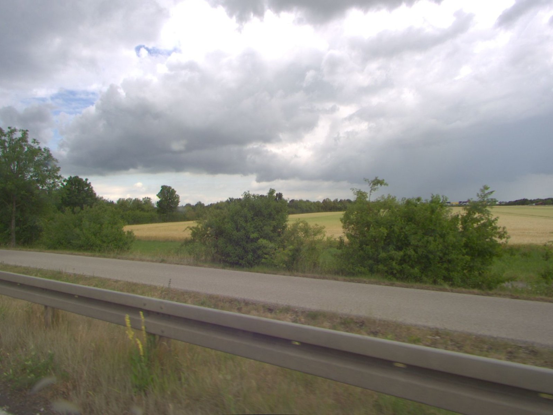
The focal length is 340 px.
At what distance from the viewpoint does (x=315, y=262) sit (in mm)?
10260

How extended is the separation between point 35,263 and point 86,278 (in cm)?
390

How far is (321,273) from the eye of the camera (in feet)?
31.8

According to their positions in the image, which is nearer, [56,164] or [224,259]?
[224,259]

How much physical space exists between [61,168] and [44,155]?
0.99 metres

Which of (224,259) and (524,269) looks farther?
(524,269)

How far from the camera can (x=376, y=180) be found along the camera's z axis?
8679mm

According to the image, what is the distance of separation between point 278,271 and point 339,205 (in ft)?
8.34

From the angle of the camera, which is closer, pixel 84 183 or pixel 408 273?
pixel 408 273

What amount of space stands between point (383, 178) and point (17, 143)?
59.2ft

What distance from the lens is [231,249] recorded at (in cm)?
1042

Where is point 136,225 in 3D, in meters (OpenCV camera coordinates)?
(-25.87, 3.15, 61.62)

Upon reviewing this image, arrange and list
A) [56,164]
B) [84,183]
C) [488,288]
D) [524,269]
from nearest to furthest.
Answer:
[488,288] → [524,269] → [56,164] → [84,183]

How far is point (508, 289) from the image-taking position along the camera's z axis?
26.3 ft

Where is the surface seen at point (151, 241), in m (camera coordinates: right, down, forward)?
(-11.42, 3.00, 30.41)

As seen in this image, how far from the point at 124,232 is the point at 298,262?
8587mm

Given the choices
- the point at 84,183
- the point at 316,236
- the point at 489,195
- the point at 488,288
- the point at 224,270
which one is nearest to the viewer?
the point at 488,288

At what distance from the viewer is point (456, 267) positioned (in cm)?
798

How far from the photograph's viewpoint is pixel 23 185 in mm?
16513

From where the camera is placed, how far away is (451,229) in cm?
836

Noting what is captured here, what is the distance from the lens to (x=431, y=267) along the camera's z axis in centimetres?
818

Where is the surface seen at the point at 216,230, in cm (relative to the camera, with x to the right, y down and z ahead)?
(-217, 80, 1205)

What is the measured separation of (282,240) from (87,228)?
9531mm
